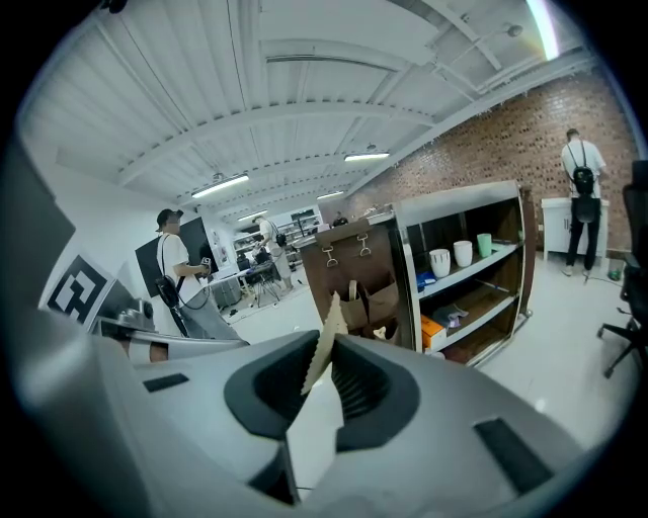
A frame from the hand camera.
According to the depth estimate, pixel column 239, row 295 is 3.75 m from the camera.
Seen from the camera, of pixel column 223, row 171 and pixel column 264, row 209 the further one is pixel column 264, row 209.
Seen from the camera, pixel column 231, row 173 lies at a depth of 2.86 m.
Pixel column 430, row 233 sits 0.83 m from the camera.
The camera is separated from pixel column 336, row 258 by 0.44 m.
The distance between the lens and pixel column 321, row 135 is 2.50 m.
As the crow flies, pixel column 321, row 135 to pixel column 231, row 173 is 2.12 m.
